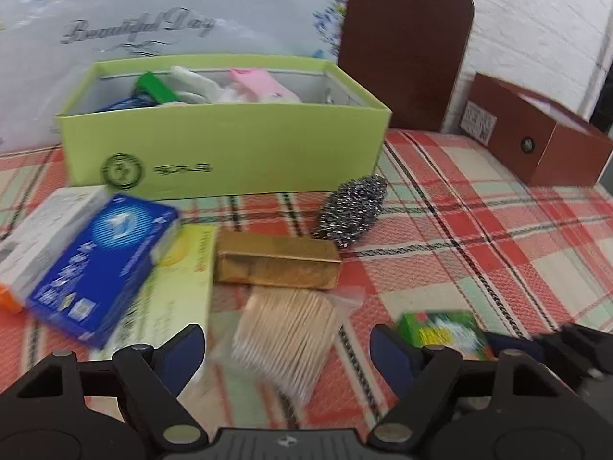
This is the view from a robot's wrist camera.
**Which of the gold box at 247,257 or the light-green box at 193,150 could be photographed in full against the smaller backdrop?**
The gold box

**If the camera can't move and both are equally far away, which of the blue box at 89,287 or the light-green box at 193,150 would need a more wide-angle setting to fill the picture?**
The light-green box

